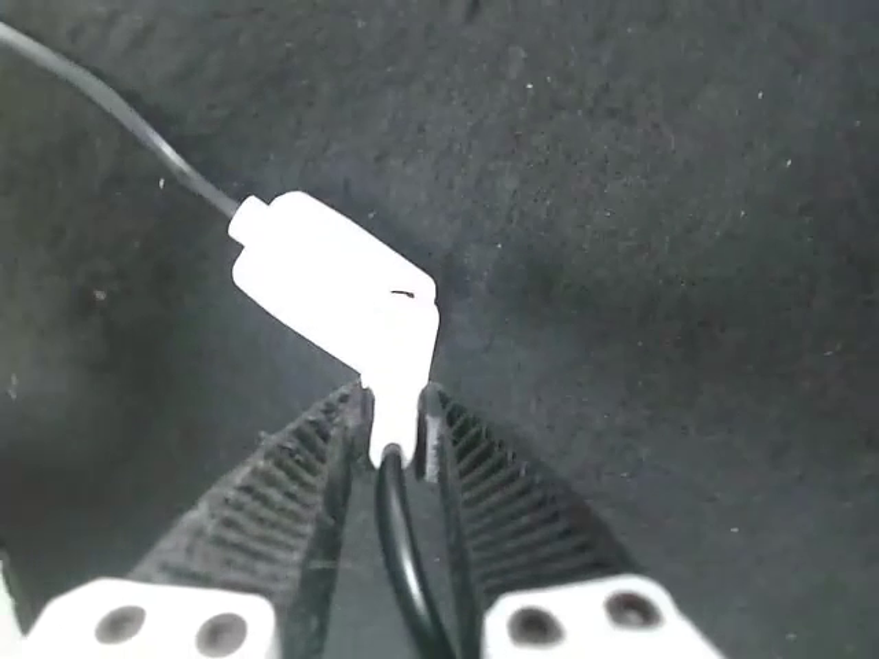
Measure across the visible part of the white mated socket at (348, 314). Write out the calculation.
Actual size ≈ 3.6 cm
Edges: (312, 342), (413, 265)
Size in the image = √((413 − 312)² + (342 − 265)²) = 127 px
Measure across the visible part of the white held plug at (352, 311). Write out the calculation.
Actual size ≈ 3.5 cm
Edges: (314, 341), (414, 265)
Size in the image = √((414 − 314)² + (341 − 265)²) = 126 px
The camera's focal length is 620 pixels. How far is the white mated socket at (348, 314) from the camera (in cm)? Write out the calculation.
Distance = focal length × actual size / size in the image = 620 × 3.6 / 127 = 17.6 cm
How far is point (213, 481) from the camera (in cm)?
20.1
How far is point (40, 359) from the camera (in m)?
0.192
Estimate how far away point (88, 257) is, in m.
0.182
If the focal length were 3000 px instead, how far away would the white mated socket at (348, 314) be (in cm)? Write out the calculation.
Distance = focal length × actual size / size in the image = 3000 × 3.6 / 127 = 85.0 cm
